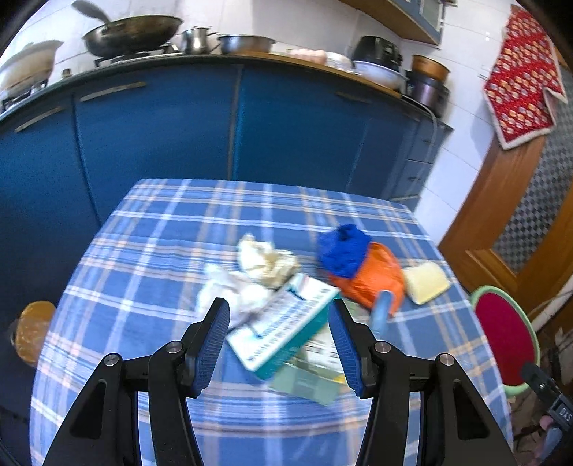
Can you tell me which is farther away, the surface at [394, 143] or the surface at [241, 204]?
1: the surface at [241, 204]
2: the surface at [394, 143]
2
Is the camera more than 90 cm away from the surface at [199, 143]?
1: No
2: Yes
1
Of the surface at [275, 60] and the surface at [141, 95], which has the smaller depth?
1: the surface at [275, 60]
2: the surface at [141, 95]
2
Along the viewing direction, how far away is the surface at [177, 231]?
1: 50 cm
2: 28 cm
2
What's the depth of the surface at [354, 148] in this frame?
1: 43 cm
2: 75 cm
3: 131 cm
2
